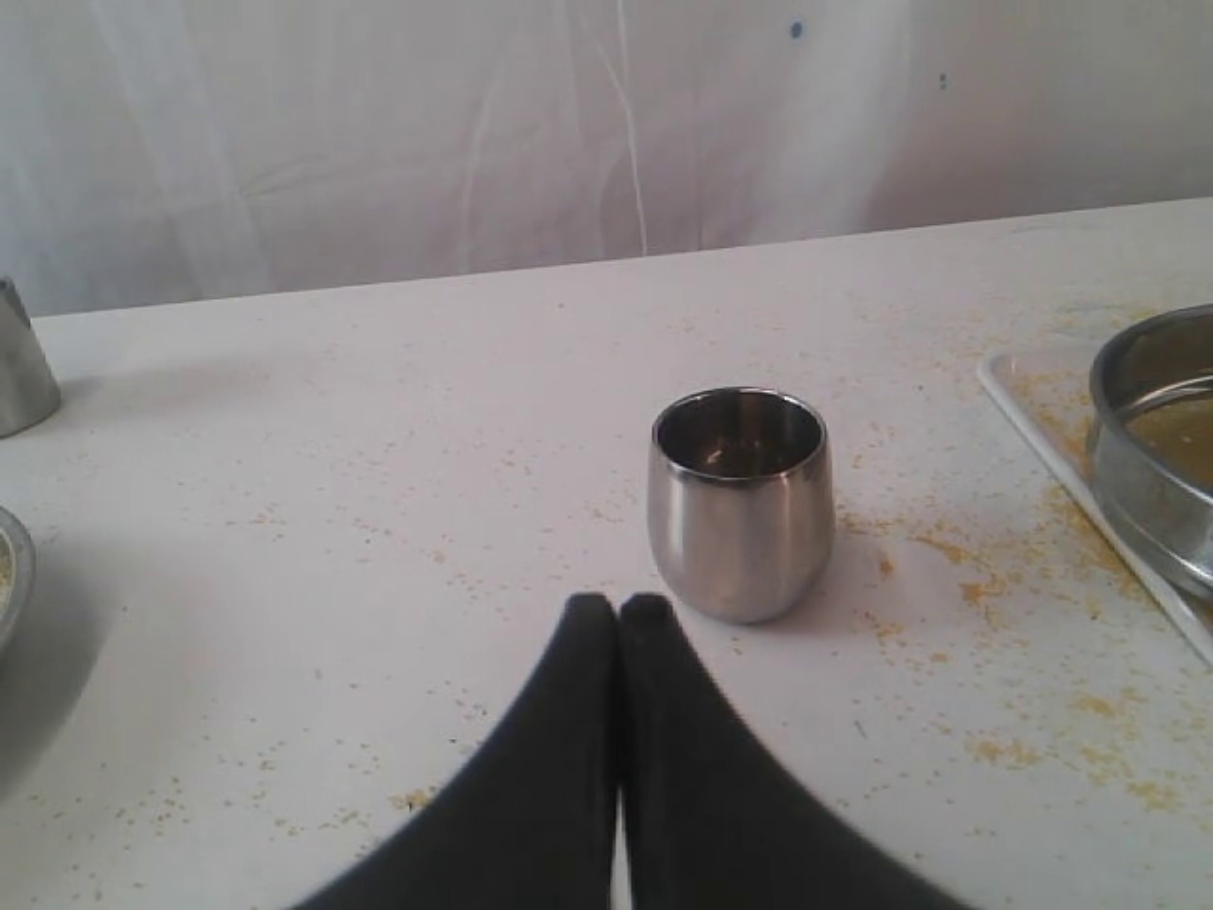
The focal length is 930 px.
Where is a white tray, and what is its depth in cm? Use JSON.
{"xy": [1037, 387], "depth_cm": 51.1}
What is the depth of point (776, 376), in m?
0.54
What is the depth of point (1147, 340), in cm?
49.5
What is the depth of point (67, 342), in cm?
68.1
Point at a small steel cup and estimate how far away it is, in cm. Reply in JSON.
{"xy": [740, 455], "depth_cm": 39.1}
